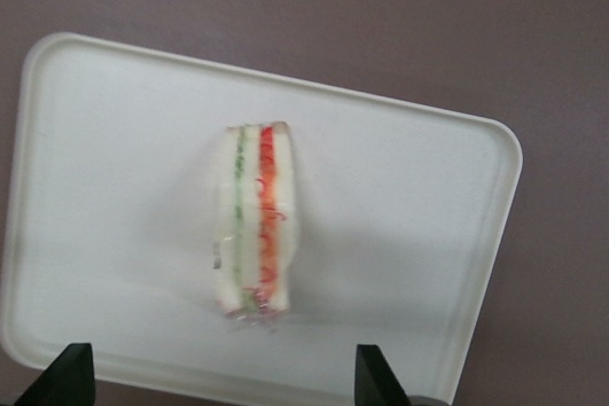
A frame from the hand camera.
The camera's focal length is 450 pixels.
- Looking at this frame, how far are the fingertips from the tray located at [109, 213]? Reply in plain English.
- The distance from the fingertips to the tray located at [109, 213] is 22.1 centimetres.
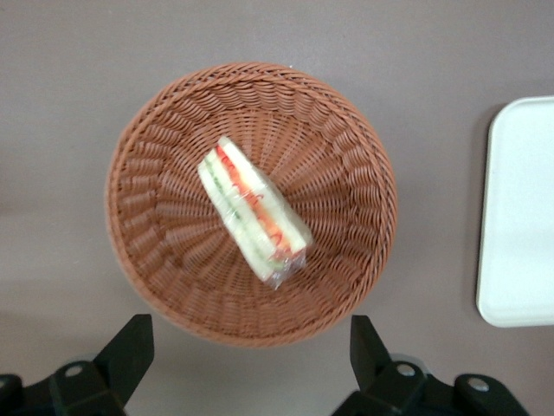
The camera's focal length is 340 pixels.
- Looking at this frame, how far are the fingertips from the sandwich located at [253, 211]? Reply in plain English.
- The distance from the fingertips to the sandwich located at [253, 211] is 13.8 centimetres.
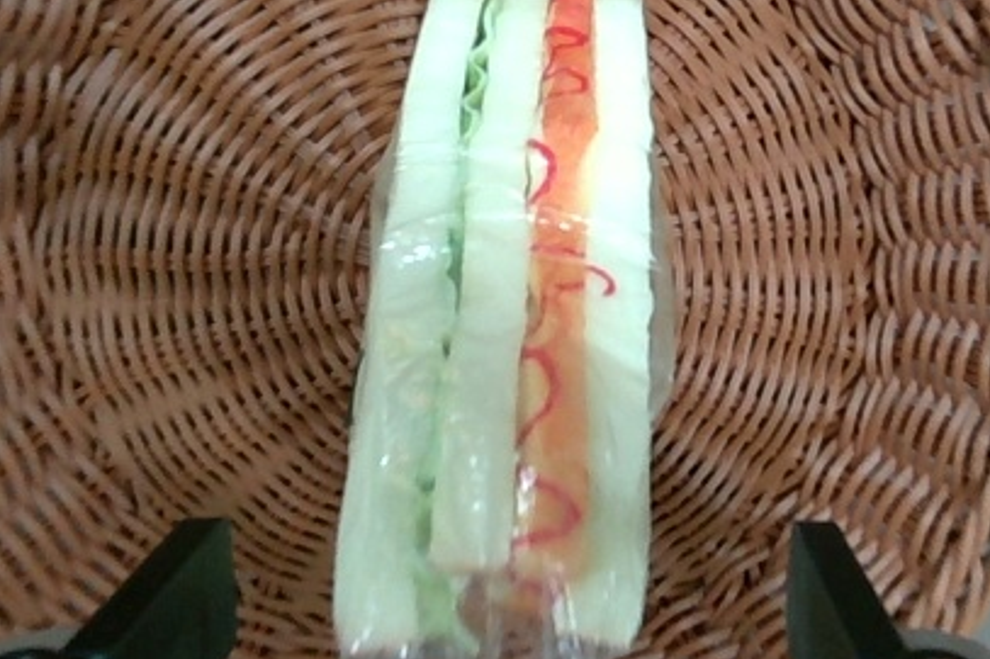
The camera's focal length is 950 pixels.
- Looking at this frame, how far are the fingertips from the reddish-brown woven basket located at [71, 151]? Reply in plain English.
- The distance from the fingertips to the reddish-brown woven basket located at [71, 151] is 16.0 centimetres.
